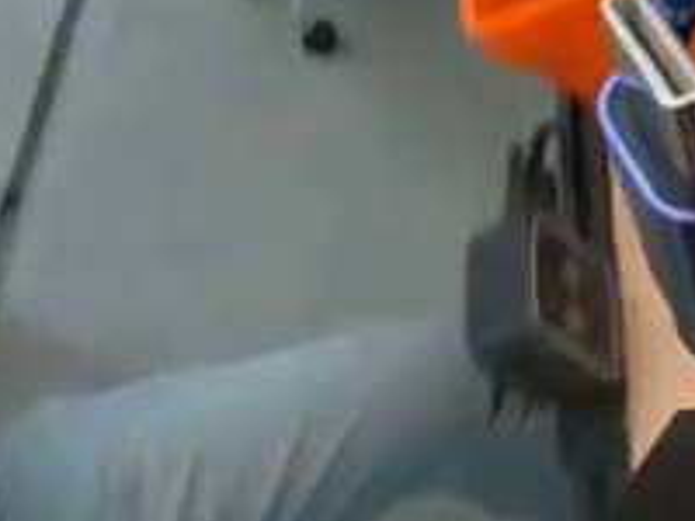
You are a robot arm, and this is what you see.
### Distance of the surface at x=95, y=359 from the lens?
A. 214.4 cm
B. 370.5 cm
A.

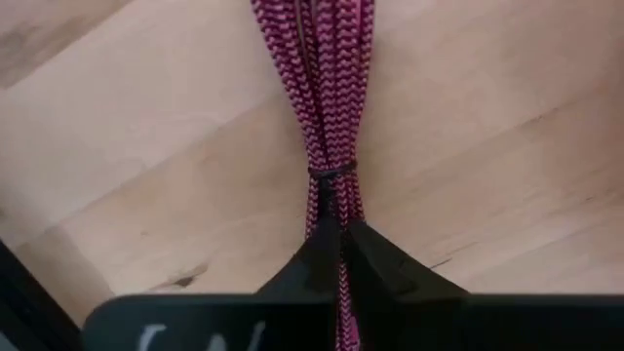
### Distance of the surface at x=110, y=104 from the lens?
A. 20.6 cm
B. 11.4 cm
B.

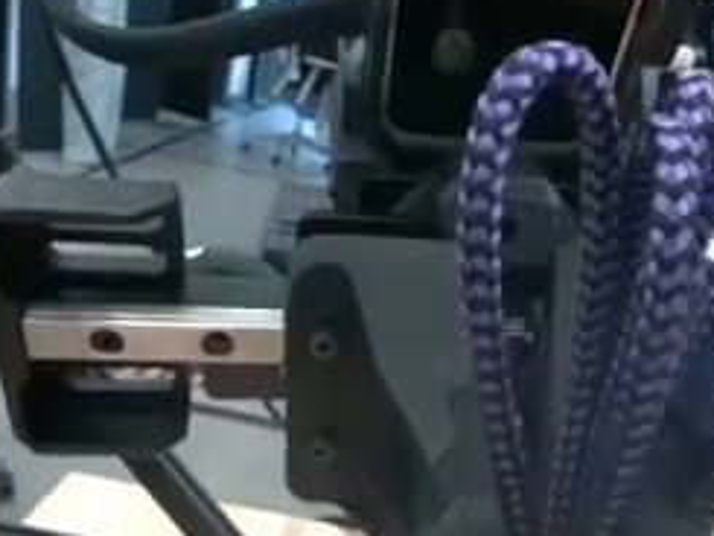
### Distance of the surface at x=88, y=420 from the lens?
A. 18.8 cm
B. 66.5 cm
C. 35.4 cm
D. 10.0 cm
A.

